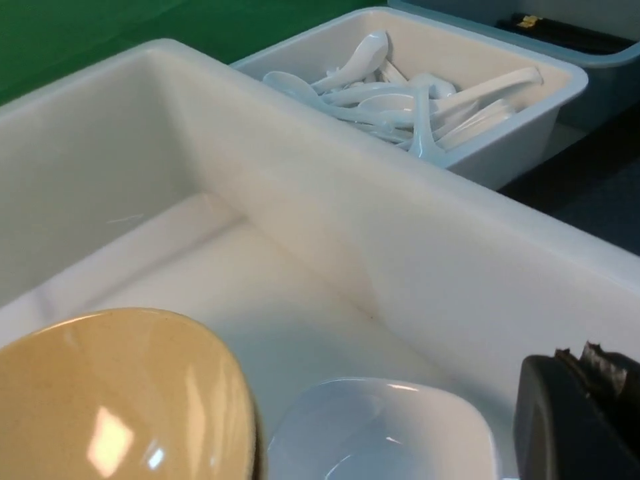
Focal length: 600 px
Q1. is the camera less than 49 centimeters away from the yellow bowl at pixel (88,400)
Return a boolean.
A1. true

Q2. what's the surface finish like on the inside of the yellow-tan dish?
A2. smooth and glossy, with bright reflections

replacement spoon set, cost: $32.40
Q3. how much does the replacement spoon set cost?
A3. the spoon set costs $32.40.

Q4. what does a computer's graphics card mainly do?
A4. renders images for the display

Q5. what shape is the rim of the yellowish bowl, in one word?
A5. round

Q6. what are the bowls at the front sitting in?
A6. they're sitting in a big white plastic bin.

